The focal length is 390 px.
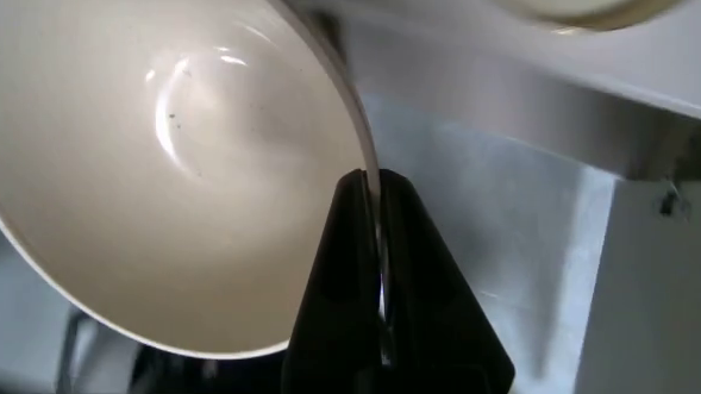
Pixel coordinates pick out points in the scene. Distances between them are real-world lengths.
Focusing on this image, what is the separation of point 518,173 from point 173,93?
1.891 ft

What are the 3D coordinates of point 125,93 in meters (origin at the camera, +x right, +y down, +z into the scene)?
(-0.101, -0.047, 0.172)

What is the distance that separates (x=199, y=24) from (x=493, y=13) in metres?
0.217

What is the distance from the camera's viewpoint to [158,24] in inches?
6.10

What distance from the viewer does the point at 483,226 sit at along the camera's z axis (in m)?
0.663

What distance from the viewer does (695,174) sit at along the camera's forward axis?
1.352ft

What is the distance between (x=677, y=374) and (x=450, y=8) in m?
0.380

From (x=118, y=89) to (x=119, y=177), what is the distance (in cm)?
4.0

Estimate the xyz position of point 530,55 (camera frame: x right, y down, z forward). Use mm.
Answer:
(129, -101, 278)

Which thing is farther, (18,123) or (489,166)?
(489,166)

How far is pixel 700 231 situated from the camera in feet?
1.238

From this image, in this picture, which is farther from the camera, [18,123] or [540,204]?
[540,204]

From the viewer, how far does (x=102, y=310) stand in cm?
16.6

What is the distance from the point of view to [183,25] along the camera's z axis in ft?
0.509

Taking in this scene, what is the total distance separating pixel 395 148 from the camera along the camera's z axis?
0.668m

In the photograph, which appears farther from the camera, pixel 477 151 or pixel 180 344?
pixel 477 151

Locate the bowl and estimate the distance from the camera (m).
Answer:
(169,157), 0.187 m

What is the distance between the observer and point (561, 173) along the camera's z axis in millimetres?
613
